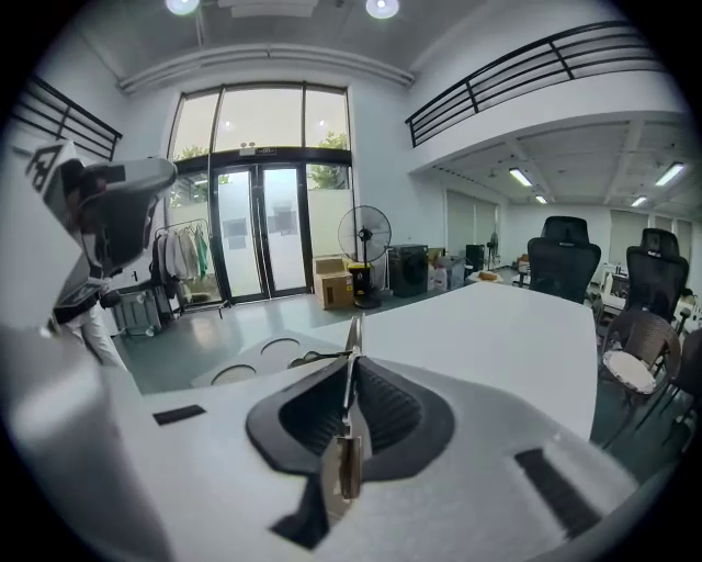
Q: Tell me how far into the scene the lid at (x=262, y=353) sits, measured from the camera. Tell me briefly.
A: Roughly 0.27 m.
Q: Distance from camera: which is greater, the point at (x=333, y=177) or the point at (x=242, y=213)? Tell me briefly.
A: The point at (x=333, y=177), by depth.
Q: How far from the camera would you say the standing fan at (x=364, y=236) is? Answer in a sentence.
A: The depth is 2.19 m.
Q: What's the camera depth reading for the point at (x=434, y=258)? Tell me briefly.
A: Maybe 3.45 m.
Q: Can you tell if the point at (x=316, y=218) is closer to the camera than the point at (x=429, y=255)?
A: yes
Q: What depth would a depth sensor at the camera report for the point at (x=366, y=251)? Tell me briefly.
A: 2.32 m, roughly.
Q: What is the Euclidean distance between the lid at (x=262, y=353) and the standing fan at (x=364, y=236)? Tell me briefly.
A: Approximately 2.06 m.
